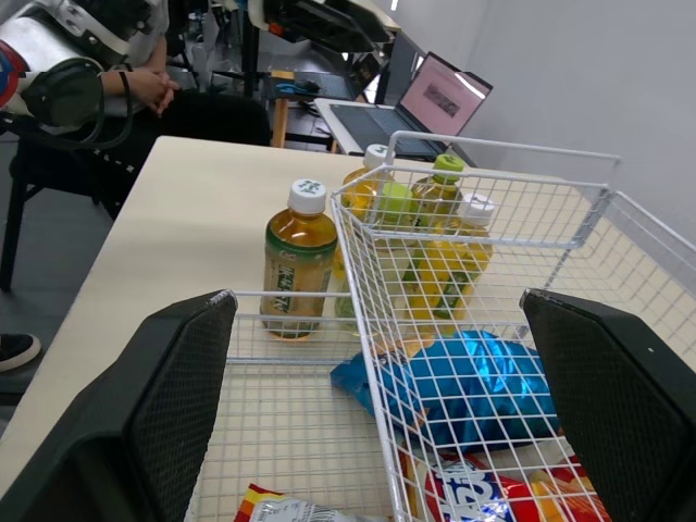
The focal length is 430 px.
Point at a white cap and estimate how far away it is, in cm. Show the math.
Pixel: (308, 193)
Endpoints: (307, 179), (307, 214)
Size in the image = 214 − 179 = 35 px
Physical size ≈ 2.9 cm
Depth = focal length × physical size / size in the image = 430 × 2.9 / 35 = 35.6 cm
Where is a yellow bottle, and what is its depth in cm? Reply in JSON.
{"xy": [448, 271], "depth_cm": 36.4}
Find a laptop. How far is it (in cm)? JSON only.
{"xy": [443, 97], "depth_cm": 122.2}
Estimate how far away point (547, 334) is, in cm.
9.2
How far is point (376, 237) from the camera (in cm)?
31.2
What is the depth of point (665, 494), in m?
0.06
